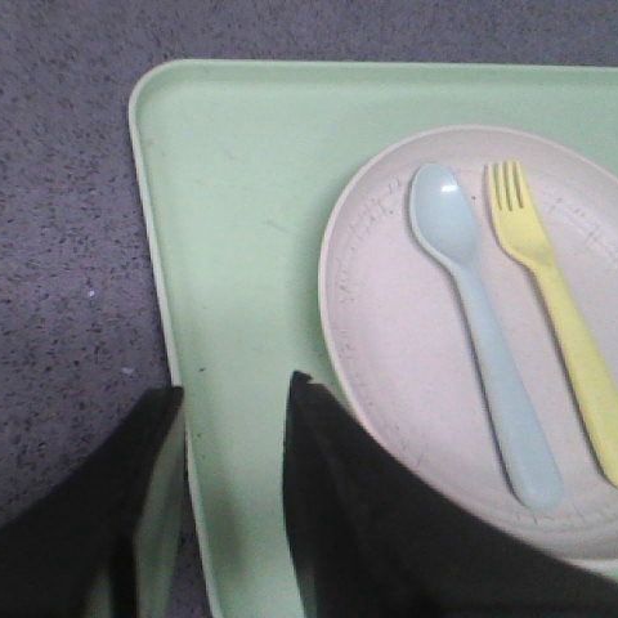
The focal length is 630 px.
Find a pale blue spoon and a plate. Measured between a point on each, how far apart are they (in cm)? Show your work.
Pale blue spoon: pixel (442, 218), depth ~ 29.8 cm
Plate: pixel (398, 346), depth ~ 27.5 cm
Difference across the image ~ 6.4 cm
Depth difference = 29.8 - 27.5 = 2.3 cm
Total distance = sqrt(difference across the image**2 + depth difference**2) = sqrt(6.4**2 + 2.3**2) = 6.8 cm
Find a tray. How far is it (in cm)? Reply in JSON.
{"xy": [250, 148], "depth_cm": 30.6}
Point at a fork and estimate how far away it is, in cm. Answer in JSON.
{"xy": [522, 234], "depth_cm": 31.2}
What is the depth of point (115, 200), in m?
0.28
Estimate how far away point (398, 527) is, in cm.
7.1
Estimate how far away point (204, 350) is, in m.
0.26
